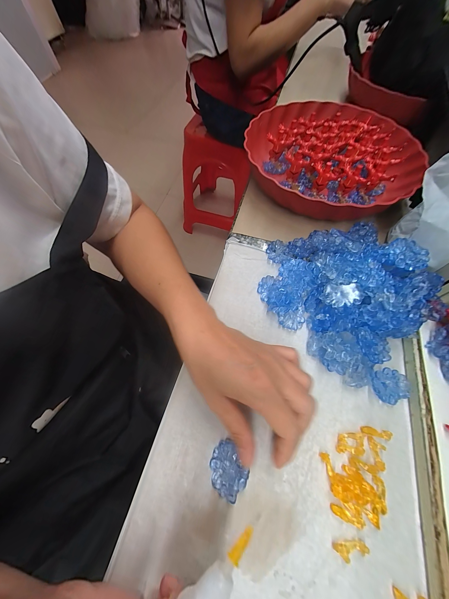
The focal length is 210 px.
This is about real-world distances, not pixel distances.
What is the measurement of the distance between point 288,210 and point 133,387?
322 millimetres

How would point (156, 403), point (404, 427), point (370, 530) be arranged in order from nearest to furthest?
point (370, 530) < point (404, 427) < point (156, 403)

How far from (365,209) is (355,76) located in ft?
1.21

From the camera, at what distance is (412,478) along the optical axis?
0.18 m

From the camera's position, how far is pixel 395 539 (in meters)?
0.16

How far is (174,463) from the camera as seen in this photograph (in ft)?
0.59

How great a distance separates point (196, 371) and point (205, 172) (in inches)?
57.38

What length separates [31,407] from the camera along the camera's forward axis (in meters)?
0.19

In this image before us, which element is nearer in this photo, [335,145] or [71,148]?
[71,148]

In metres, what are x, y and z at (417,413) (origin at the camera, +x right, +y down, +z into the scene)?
(0.173, 0.102, 0.191)

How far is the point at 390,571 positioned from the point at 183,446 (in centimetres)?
17.1

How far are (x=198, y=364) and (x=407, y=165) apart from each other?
39.1 cm

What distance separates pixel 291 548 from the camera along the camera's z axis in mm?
158

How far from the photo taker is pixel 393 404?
198mm

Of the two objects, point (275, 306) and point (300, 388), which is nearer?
point (300, 388)

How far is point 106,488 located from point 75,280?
237mm

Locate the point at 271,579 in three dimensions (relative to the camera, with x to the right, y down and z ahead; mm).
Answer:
(33, 197, 150)

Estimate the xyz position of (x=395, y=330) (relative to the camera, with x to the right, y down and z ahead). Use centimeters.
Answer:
(16.5, 3.0, 20.5)

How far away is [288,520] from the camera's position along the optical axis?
0.16 metres

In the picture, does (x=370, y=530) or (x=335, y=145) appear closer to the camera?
(x=370, y=530)

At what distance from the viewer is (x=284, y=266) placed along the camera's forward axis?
26.2 centimetres

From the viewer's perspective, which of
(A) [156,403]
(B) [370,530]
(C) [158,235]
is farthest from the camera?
(A) [156,403]

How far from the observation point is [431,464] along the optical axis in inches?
6.68
